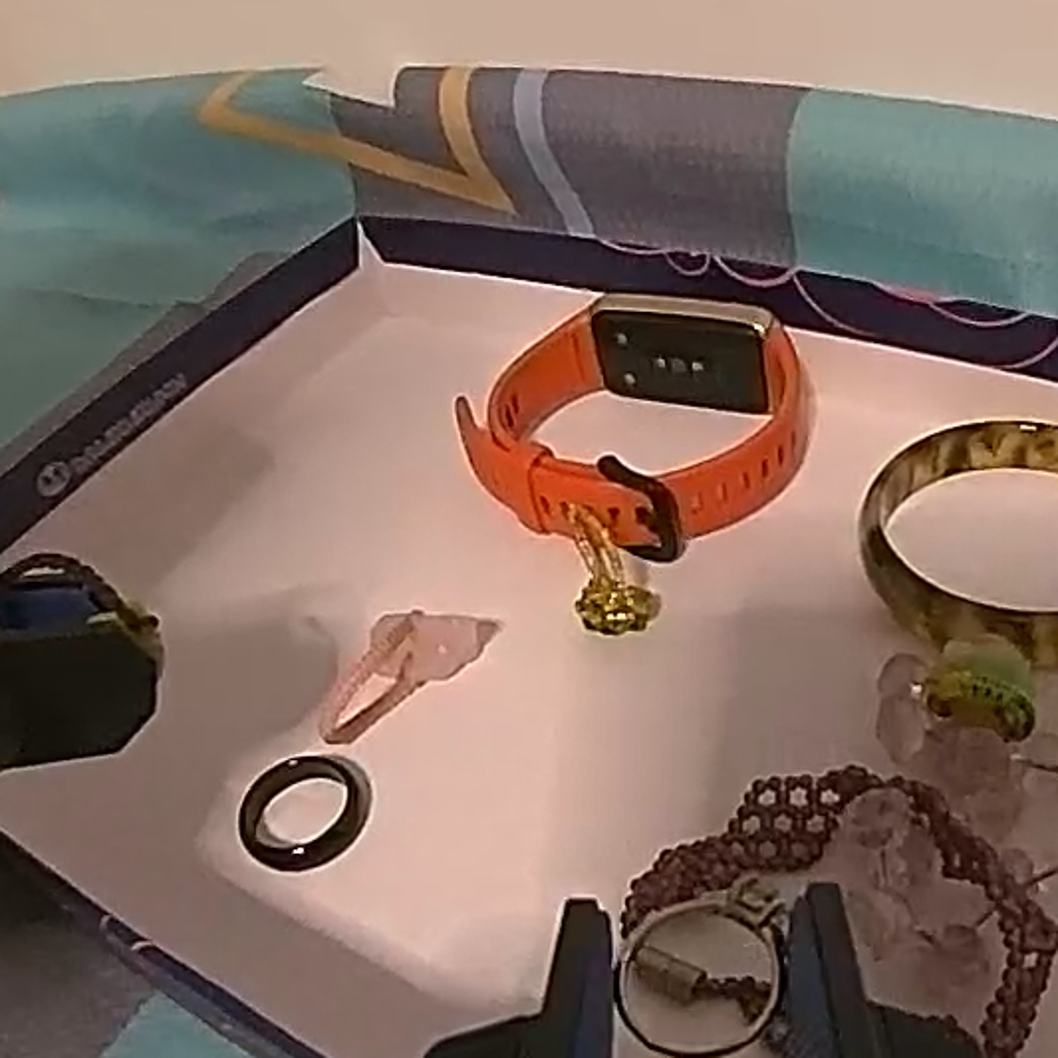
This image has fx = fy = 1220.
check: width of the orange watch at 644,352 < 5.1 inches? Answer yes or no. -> Yes.
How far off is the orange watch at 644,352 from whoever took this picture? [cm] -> Somewhere near 26.4 centimetres.
